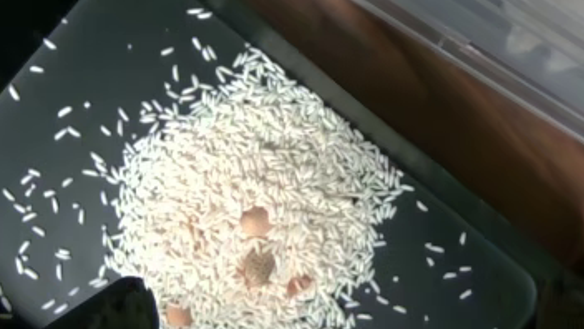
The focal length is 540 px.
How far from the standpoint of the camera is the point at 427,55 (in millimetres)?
241

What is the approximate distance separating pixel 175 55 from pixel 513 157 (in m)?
0.161

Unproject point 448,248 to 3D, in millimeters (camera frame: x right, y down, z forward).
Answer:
(72, 38, 245)

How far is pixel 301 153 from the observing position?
240 mm

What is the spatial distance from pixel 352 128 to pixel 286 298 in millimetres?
81

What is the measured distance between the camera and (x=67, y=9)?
0.243 m

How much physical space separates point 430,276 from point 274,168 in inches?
3.40

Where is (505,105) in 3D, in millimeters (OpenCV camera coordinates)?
(99, -27, 241)

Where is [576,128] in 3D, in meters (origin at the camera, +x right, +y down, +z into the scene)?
(0.131, -0.016, 0.236)

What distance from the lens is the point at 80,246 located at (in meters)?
0.252

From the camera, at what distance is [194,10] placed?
0.241 metres

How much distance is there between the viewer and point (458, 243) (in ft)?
0.801

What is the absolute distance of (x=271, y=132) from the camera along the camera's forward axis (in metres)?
0.242

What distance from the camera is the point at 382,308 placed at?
24.8 cm

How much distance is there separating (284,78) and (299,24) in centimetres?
2.6

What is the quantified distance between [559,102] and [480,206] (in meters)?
0.066

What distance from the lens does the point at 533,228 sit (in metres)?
0.244

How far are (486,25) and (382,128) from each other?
63 mm
